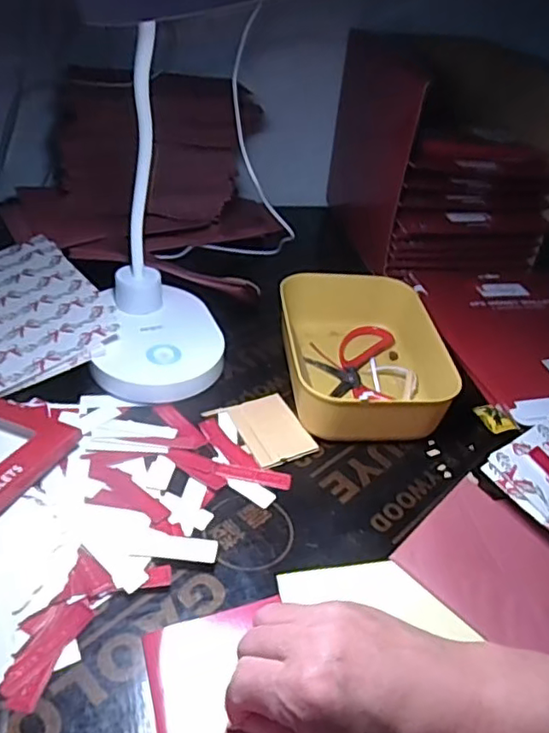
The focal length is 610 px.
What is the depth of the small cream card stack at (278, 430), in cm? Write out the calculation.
Opposite edges: (225, 410), (318, 449)
Physical size: about 8.4 cm
Size in the image = sqrt((318 - 225)^2 + (449 - 410)^2) = 101 px
Depth = focal length * physical size / size in the image = 610 * 8.4 / 101 = 50.7 cm
